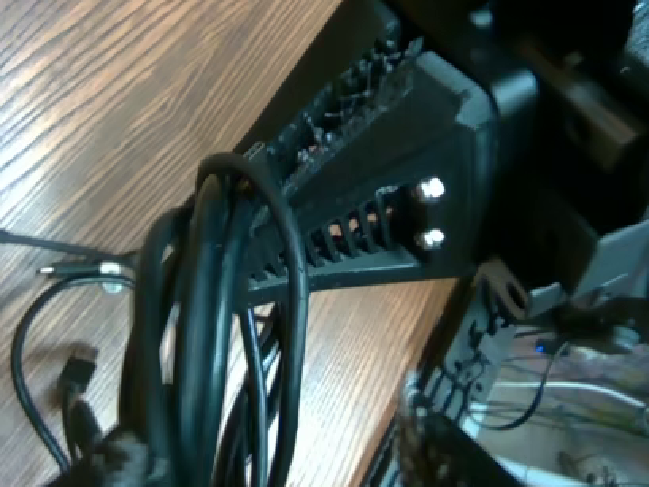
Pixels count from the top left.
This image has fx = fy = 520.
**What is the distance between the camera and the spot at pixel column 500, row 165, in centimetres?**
Around 11.0 centimetres.

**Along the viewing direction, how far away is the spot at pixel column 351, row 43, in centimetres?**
Around 11.8 centimetres.

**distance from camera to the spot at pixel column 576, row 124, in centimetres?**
Around 9.9 centimetres.

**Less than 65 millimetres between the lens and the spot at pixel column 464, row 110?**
No.

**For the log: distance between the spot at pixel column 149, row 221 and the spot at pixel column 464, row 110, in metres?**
Around 0.253 metres.

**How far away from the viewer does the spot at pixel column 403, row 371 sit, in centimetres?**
Around 43.8 centimetres.

